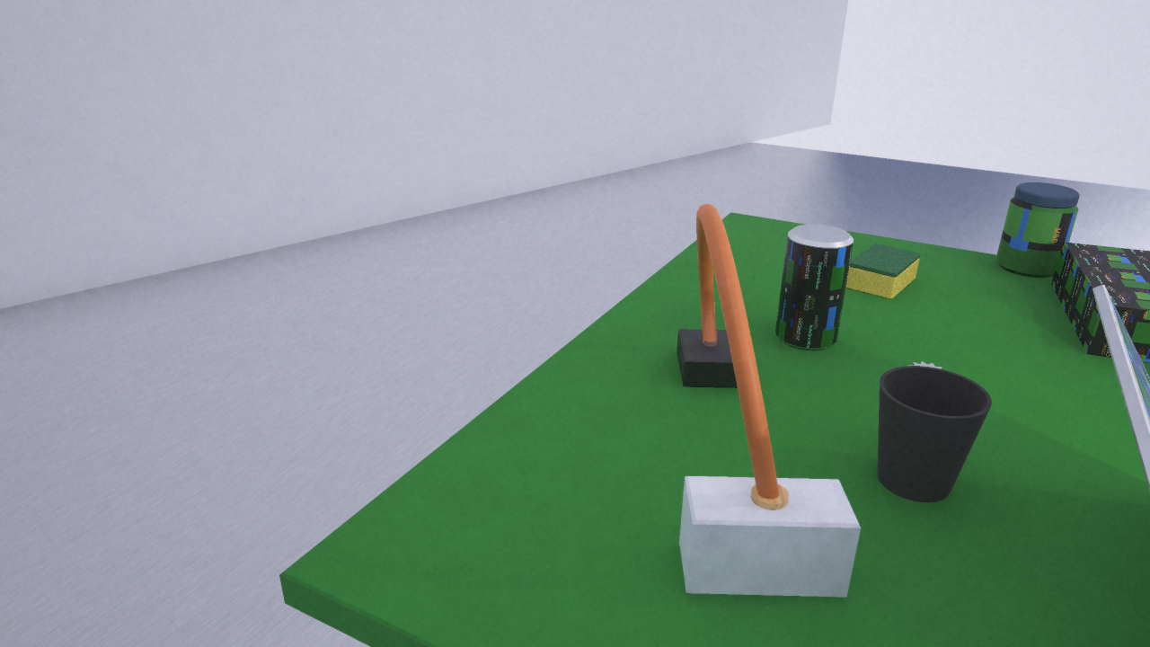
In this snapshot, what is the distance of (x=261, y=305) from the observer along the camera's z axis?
2909 mm

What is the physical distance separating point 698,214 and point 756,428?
18.6cm

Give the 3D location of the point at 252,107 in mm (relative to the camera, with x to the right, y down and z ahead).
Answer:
(-1286, -861, 3195)

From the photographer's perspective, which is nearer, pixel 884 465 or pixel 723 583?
pixel 723 583

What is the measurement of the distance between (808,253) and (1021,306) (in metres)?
0.344

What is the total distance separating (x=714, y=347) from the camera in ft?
2.604

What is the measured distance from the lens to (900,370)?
2.116 feet

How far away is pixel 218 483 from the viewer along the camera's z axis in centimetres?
195.5

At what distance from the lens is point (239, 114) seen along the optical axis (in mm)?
3173

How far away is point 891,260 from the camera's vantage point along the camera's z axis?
1.006m

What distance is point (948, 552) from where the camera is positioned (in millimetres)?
574

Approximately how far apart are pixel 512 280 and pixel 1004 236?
2.229 m

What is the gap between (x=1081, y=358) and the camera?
2.779ft

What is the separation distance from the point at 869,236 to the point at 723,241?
754 millimetres

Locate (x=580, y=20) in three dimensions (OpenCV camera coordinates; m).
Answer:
(0.030, -1.556, 4.117)

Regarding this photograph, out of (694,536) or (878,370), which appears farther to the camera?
(878,370)

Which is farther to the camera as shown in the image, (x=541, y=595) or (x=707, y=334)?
(x=707, y=334)
